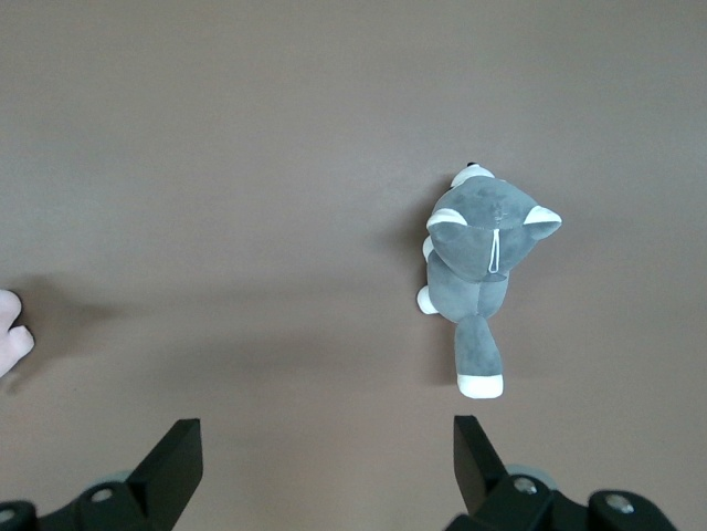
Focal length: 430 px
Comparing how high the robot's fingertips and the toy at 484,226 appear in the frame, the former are lower.
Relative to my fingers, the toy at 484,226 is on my right.
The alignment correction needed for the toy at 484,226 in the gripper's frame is 15 cm to the right and 7 cm up.
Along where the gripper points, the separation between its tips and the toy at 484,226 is 28 cm.
